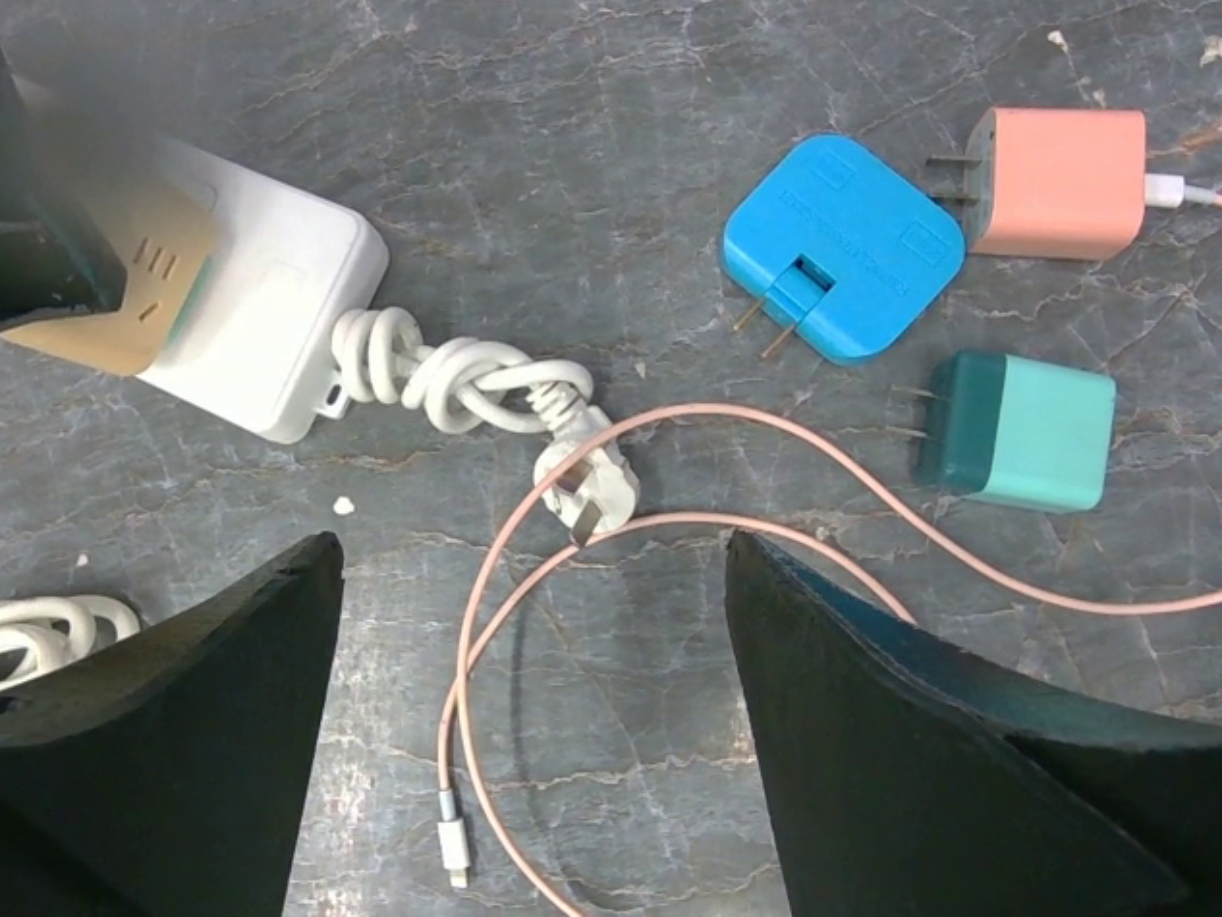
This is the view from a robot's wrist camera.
To fit around the blue adapter, the fingers should spread 6.4 cm.
The blue adapter is at a depth of 26.0 cm.
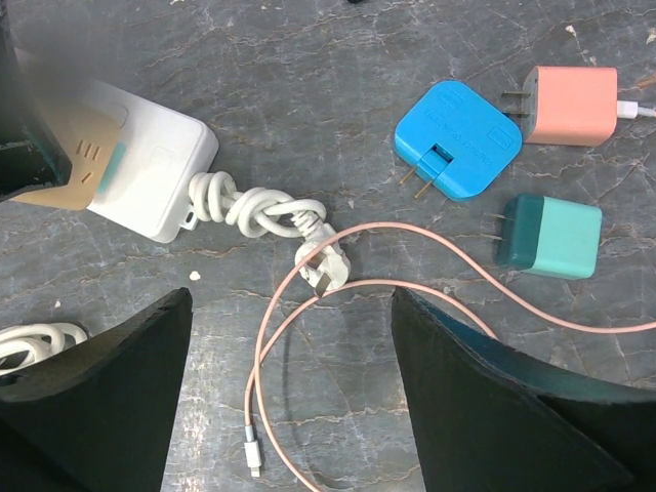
The blue adapter is at a depth of 26.2 cm.
